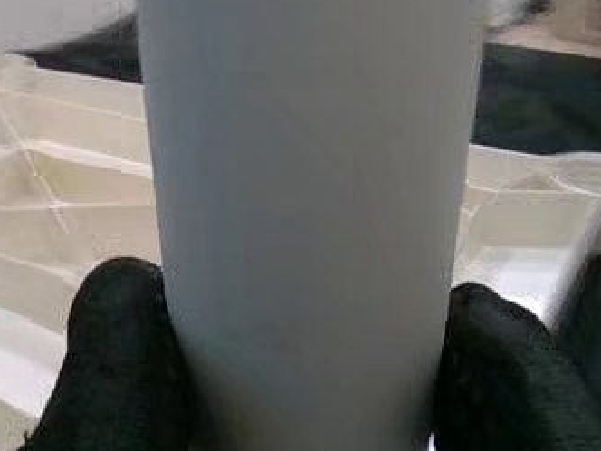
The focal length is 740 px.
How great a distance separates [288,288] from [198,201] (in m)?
0.012

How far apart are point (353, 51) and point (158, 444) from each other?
0.128 feet

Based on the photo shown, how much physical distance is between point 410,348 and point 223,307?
21 millimetres

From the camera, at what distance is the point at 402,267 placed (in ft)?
0.242

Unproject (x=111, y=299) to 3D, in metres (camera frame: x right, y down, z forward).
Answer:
(-0.021, 0.008, 0.082)

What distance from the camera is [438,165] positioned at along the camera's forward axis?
2.83 inches

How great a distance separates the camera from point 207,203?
2.77 inches

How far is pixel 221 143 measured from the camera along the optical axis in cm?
6.7

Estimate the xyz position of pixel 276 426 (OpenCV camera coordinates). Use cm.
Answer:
(-0.3, 2.2, 7.9)

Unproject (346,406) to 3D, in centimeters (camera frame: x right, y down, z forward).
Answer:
(0.5, 1.9, 7.9)

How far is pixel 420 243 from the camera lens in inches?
2.91

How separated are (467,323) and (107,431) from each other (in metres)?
0.042

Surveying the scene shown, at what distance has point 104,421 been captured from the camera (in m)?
0.065

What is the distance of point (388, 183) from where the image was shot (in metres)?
0.069

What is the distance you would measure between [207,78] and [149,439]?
33 mm

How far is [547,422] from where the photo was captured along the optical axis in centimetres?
6.8

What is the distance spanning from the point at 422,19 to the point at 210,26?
0.058 ft

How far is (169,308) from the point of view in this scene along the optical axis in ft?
0.271
